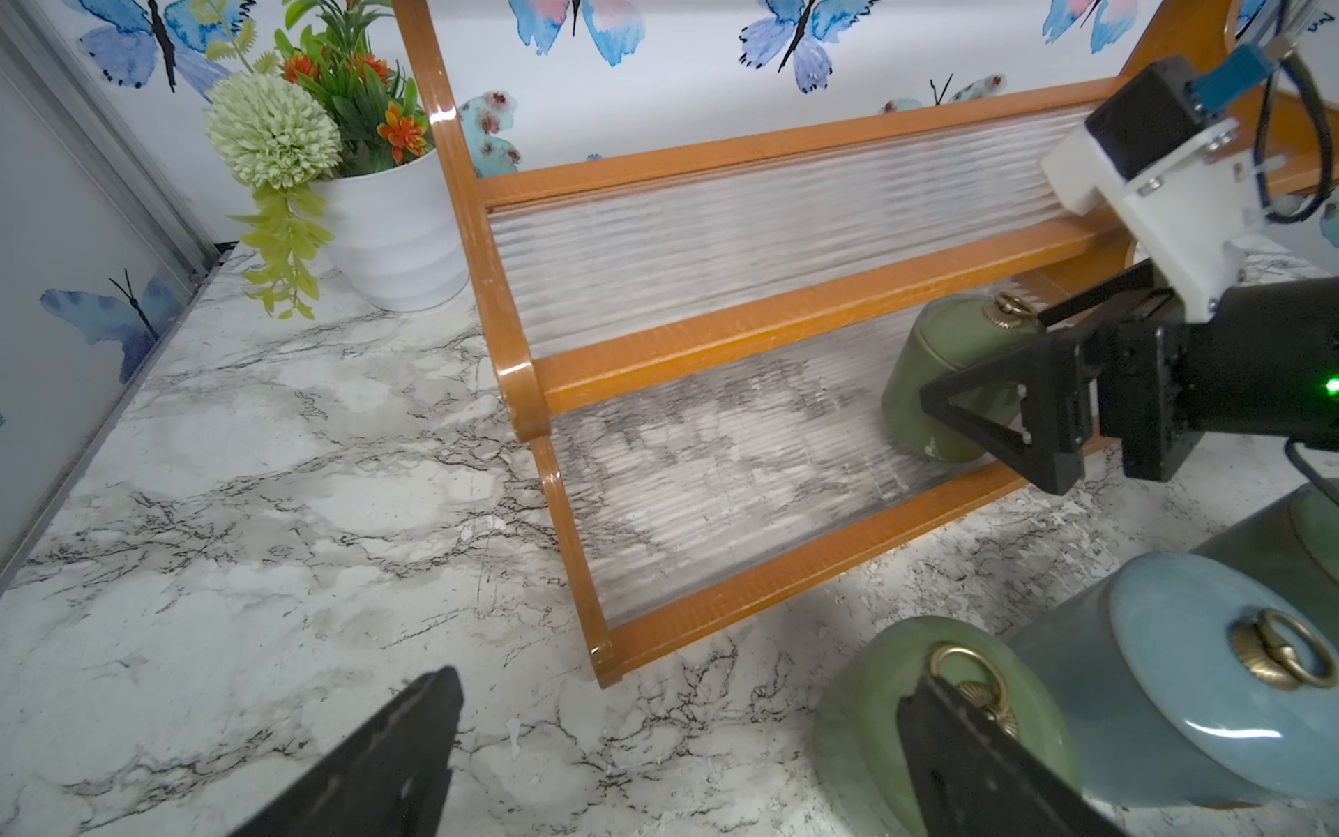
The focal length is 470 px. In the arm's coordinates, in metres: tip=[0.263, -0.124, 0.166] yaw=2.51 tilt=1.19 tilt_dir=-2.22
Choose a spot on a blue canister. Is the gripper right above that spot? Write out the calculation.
Blue canister: pixel (1183, 667)
Going straight down, the gripper lands at: (660, 788)
Gap right in the picture ≈ 0.182 m
Gap up in the picture ≈ 0.023 m
Picture right, in the arm's axes = (cos(yaw), sin(yaw)) = (cos(2.51), sin(2.51)) = (-0.807, 0.590)
Picture up, in the arm's axes = (-sin(yaw), cos(yaw)) = (-0.590, -0.807)
Move = gap right × picture right + gap up × picture up = 0.182 × (-0.807, 0.590) + 0.023 × (-0.590, -0.807) = (-0.160, 0.089) m
Target = tip + move = (0.263, -0.124) + (-0.160, 0.089) = (0.103, -0.035) m
Length of the move = √((-0.160)² + 0.089²) = 0.183 m
Lined up (within 0.02 m)? 0.183 ≥ 0.02, so no
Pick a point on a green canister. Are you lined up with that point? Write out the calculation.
Green canister: pixel (969, 326)
Going straight down, the gripper lands at: (660, 788)
Gap right in the picture ≈ 0.163 m
Gap up in the picture ≈ 0.181 m
Picture right, in the arm's axes = (cos(yaw), sin(yaw)) = (cos(2.51), sin(2.51)) = (-0.807, 0.590)
Picture up, in the arm's axes = (-sin(yaw), cos(yaw)) = (-0.590, -0.807)
Move = gap right × picture right + gap up × picture up = 0.163 × (-0.807, 0.590) + 0.181 × (-0.590, -0.807) = (-0.238, -0.050) m
Target = tip + move = (0.263, -0.124) + (-0.238, -0.050) = (0.025, -0.174) m
Length of the move = √((-0.238)² + (-0.050)²) = 0.243 m
Lined up (within 0.02 m)? 0.243 ≥ 0.02, so no
